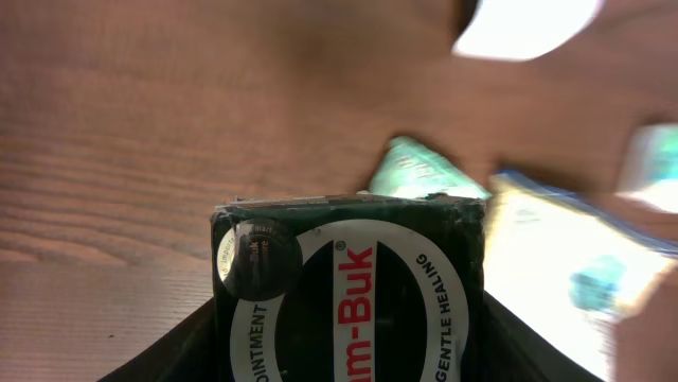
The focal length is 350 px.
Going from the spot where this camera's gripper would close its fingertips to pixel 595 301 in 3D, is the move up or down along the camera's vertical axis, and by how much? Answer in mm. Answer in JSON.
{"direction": "down", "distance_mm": 47}

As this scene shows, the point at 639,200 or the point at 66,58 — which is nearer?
the point at 66,58

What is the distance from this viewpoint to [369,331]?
0.241 ft

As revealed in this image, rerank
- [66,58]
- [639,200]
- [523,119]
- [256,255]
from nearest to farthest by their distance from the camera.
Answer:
[256,255], [66,58], [523,119], [639,200]

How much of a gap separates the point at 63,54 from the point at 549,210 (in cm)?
38.9

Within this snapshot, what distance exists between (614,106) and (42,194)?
0.50 metres

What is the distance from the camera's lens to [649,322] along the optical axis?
34.1cm

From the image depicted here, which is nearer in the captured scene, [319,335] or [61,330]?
[319,335]

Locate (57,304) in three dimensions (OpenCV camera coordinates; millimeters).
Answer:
(-211, 84, 253)

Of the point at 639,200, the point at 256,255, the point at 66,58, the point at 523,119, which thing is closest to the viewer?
the point at 256,255

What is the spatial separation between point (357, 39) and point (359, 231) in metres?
0.26

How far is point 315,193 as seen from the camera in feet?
0.93

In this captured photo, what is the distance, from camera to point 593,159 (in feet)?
1.08

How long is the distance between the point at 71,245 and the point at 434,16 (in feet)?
1.14

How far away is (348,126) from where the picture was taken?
288 millimetres

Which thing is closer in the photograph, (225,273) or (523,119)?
(225,273)

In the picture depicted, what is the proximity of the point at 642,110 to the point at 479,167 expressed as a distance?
0.611 feet

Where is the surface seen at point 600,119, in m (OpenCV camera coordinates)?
(0.250, -0.069, 0.330)

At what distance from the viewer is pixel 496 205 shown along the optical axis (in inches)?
11.32

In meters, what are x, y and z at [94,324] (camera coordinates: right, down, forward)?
(-0.186, 0.100, 0.257)

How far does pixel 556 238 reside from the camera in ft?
0.86

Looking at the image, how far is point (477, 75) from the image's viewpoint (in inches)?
12.10

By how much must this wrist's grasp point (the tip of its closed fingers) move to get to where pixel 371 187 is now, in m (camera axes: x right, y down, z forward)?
(0.025, -0.037, 0.183)

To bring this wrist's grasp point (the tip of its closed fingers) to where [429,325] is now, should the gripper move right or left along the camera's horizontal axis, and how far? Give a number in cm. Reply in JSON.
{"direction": "right", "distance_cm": 2.0}

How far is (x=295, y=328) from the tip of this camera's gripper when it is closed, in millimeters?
26

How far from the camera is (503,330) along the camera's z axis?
6.9 centimetres

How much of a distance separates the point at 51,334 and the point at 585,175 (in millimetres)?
471
